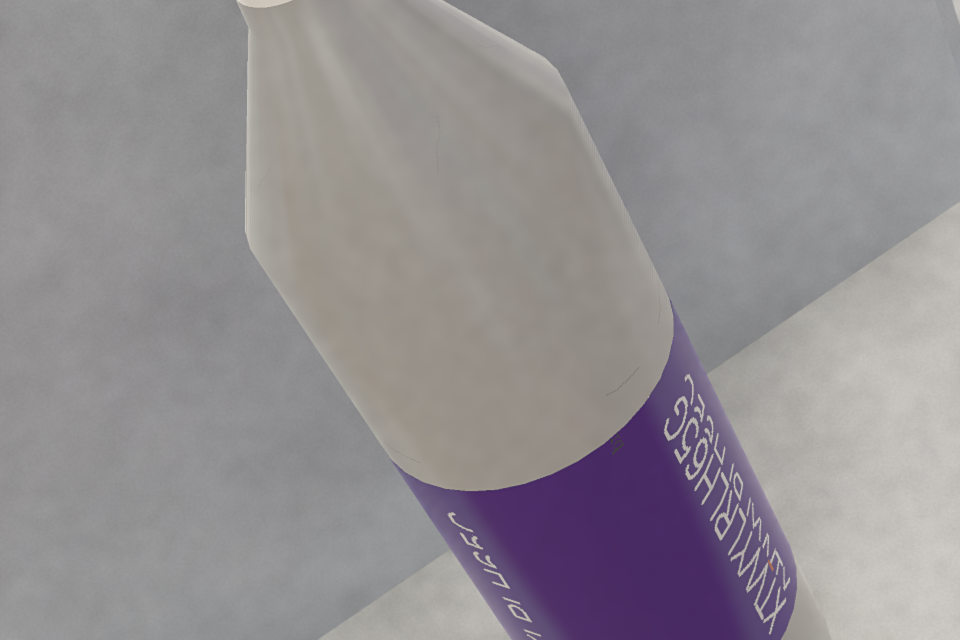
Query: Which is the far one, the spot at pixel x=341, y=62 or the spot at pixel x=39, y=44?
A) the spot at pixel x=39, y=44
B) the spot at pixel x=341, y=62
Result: A
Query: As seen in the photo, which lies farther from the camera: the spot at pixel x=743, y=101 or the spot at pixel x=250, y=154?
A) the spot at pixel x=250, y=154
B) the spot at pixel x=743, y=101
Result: B
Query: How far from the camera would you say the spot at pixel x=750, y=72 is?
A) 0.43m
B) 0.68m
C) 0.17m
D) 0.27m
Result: B
